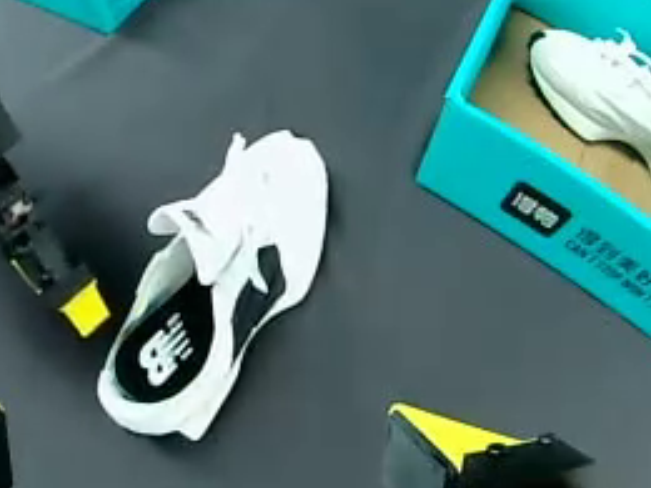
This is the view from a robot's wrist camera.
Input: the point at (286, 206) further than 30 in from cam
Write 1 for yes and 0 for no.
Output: 0
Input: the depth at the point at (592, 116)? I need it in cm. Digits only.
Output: 50
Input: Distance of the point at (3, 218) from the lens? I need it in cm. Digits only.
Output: 27
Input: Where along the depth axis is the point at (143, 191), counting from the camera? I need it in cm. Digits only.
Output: 50
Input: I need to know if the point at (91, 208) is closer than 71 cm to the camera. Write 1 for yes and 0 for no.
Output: 1
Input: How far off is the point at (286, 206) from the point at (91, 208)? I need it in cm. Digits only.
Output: 20
